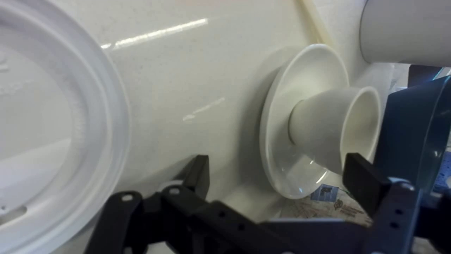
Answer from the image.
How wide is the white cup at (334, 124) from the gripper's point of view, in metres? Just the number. 0.070
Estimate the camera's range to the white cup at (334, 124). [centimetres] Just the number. 16.6
